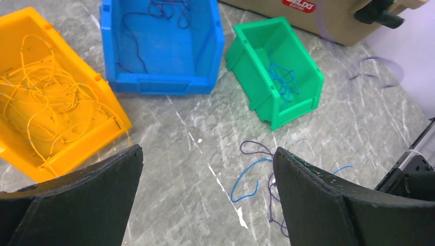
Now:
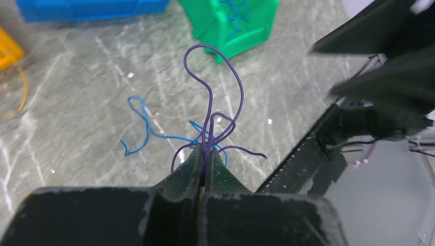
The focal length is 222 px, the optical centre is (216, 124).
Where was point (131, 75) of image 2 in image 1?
[200, 140]
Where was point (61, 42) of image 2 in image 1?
[153, 116]
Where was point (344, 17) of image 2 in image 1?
[392, 82]
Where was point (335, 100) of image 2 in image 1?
[395, 164]
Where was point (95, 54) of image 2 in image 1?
[175, 124]
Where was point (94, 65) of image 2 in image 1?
[173, 133]
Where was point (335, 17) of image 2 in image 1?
[383, 83]
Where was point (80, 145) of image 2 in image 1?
[158, 197]
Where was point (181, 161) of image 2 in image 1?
[240, 218]
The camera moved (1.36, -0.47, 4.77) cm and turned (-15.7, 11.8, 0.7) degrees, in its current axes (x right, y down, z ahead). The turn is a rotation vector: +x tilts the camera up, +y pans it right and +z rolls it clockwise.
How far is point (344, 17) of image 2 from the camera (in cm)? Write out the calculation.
Same point in image 1: (392, 82)
Lens distortion: small
With the camera's turn undone = (392, 82) rotated by (15.7, -11.8, -0.7) degrees = (338, 22)
Parallax in x = 338 - 344 = -6 px, too small to triangulate
Estimated depth ~ 57.8 cm
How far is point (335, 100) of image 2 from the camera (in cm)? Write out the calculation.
Same point in image 1: (395, 164)
Lens distortion: small
With the camera's turn undone = (395, 164) rotated by (15.7, -11.8, -0.7) degrees = (328, 100)
Parallax in x = 328 - 335 = -7 px, too small to triangulate
Estimated depth ~ 50.8 cm
